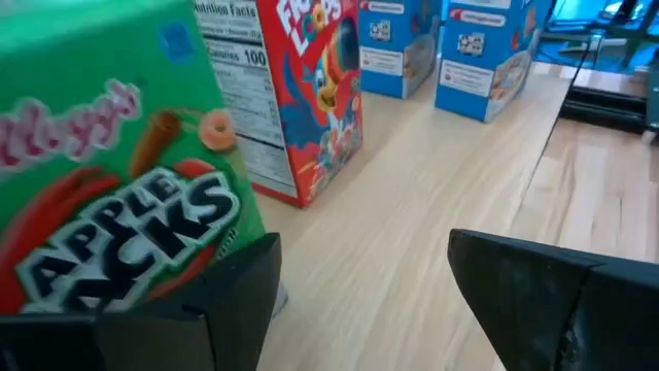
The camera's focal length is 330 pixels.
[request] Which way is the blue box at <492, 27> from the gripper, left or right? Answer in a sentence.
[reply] Horizontally, the blue box at <492, 27> is offset from the gripper to the right.
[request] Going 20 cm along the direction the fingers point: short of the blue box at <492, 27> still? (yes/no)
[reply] No.
